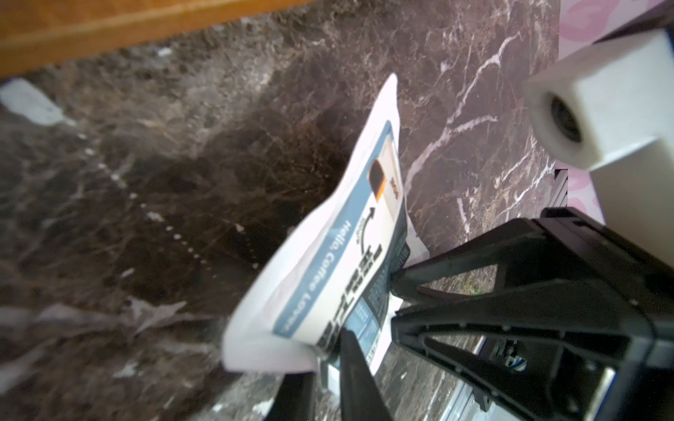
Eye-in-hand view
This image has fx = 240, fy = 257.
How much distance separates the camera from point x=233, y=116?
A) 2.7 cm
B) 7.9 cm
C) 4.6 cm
B
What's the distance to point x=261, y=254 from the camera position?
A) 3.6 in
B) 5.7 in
A
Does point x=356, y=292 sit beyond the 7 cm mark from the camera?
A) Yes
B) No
A
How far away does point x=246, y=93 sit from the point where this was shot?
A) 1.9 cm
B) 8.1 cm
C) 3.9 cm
B
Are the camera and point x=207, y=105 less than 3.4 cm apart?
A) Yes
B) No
B
